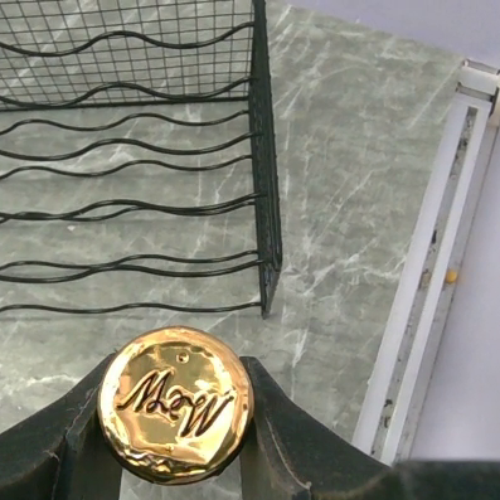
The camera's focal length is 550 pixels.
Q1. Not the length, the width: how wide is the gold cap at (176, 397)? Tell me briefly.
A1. From the image, the width of the gold cap at (176, 397) is estimated at 28 mm.

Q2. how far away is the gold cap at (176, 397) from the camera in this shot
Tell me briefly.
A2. Measured from the camera, the gold cap at (176, 397) is 102 mm away.

